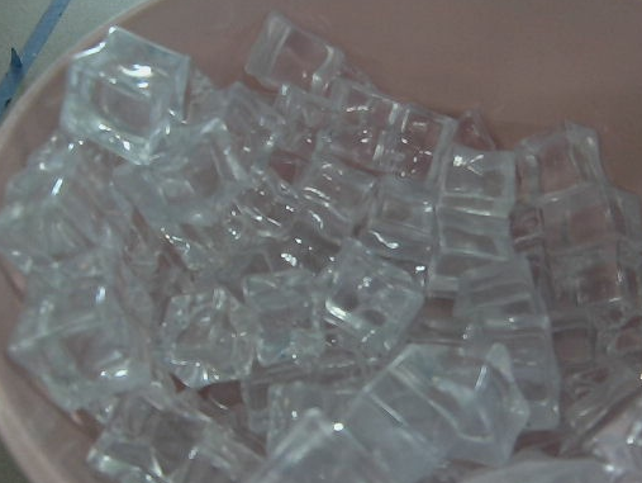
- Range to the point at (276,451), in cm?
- roughly 10.3 centimeters
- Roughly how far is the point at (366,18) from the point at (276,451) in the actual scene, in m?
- roughly 0.168 meters
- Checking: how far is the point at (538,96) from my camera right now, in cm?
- roughly 21.9 centimeters
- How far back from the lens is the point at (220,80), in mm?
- roughly 202 millimeters
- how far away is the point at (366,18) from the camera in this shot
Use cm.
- roughly 21.8 centimeters
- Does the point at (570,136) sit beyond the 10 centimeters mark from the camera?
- yes
